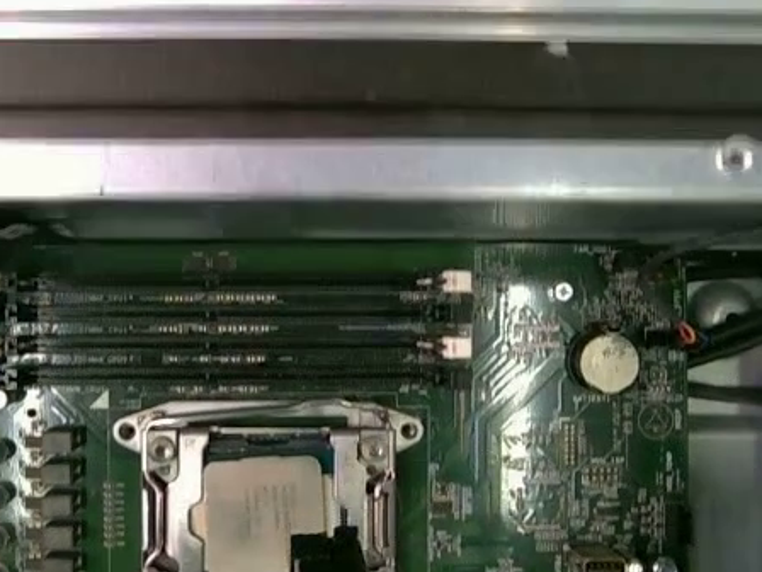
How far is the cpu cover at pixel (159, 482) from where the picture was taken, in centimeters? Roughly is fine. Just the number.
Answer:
22
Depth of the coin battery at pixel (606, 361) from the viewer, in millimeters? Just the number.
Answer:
222
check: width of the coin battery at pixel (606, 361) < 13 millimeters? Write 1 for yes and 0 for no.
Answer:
0
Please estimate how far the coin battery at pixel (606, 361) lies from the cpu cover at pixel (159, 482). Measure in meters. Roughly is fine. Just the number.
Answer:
0.15
